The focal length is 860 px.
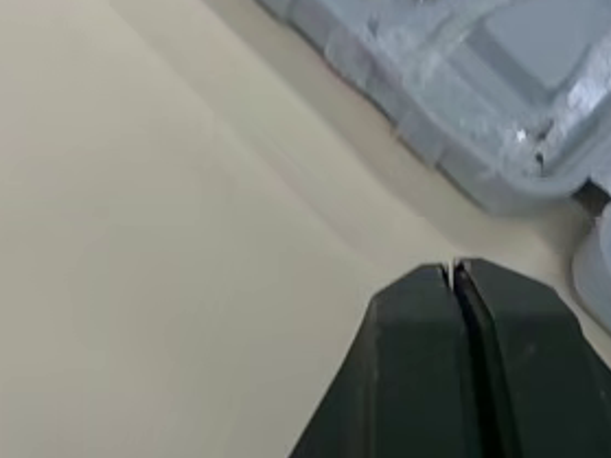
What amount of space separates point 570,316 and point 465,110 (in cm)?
14.0

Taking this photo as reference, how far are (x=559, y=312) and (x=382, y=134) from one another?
0.442 ft

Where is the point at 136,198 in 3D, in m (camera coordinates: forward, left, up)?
(0.189, 0.036, 0.007)

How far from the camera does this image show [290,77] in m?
0.21

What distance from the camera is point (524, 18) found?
0.740 ft

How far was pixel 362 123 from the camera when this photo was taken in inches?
8.21

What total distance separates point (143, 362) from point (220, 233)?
0.03 meters

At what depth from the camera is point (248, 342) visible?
0.591 feet

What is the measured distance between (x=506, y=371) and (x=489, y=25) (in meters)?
0.17

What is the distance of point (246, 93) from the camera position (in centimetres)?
20.6

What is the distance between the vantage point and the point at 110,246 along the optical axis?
0.600ft

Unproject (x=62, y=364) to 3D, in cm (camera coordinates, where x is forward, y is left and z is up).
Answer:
(17.1, 4.7, -2.6)

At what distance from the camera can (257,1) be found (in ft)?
0.71

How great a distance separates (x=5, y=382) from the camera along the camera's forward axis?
16.7 centimetres

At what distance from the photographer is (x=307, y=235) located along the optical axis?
19.4cm

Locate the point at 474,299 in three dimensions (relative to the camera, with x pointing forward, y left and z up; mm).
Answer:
(81, -16, -7)

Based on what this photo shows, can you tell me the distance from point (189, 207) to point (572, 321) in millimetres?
125
